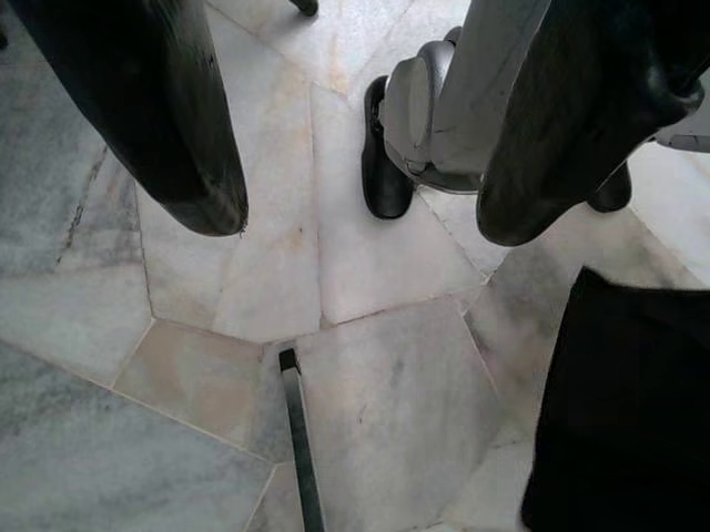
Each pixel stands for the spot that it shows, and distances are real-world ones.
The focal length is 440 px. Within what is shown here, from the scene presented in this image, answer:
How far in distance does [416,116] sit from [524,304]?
0.409 metres

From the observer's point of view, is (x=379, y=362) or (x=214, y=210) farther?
(x=379, y=362)

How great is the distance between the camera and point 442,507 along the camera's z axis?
2.033ft

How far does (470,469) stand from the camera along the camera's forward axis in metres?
0.623

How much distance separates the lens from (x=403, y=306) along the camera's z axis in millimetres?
622

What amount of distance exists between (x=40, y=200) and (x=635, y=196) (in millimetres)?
828

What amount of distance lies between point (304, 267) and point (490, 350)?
28.6 cm

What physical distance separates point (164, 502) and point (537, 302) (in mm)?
581

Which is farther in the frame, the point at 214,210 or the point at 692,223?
the point at 692,223

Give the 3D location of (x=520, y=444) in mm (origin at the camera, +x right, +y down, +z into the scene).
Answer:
(233, 244, 627)

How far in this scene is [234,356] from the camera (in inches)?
23.85

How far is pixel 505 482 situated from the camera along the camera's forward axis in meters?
0.625

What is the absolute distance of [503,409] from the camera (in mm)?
627

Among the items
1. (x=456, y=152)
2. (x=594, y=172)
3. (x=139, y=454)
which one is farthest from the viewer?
(x=139, y=454)

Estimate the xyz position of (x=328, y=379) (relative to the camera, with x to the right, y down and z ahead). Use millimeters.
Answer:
(-37, 147, 614)

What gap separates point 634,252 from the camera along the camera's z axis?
63.9cm

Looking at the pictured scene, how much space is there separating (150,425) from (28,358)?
0.598ft

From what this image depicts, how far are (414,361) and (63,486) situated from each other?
0.496m

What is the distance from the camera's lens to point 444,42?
11.18 inches

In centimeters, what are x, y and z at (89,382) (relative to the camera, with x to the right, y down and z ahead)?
(-35.5, 14.7, 59.2)

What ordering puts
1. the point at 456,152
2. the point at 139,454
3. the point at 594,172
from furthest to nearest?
the point at 139,454
the point at 456,152
the point at 594,172

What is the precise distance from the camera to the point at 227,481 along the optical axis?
1.972 feet
